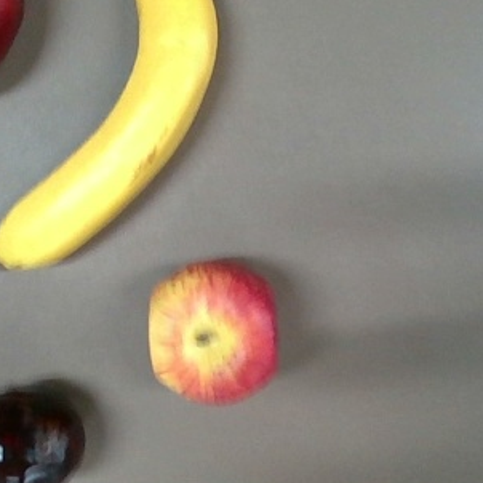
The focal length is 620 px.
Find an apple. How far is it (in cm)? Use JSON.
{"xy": [215, 307], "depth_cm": 29.0}
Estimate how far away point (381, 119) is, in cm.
33.3
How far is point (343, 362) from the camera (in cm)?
35.7
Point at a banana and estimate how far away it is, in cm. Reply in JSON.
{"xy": [87, 192], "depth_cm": 30.6}
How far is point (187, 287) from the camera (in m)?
0.291
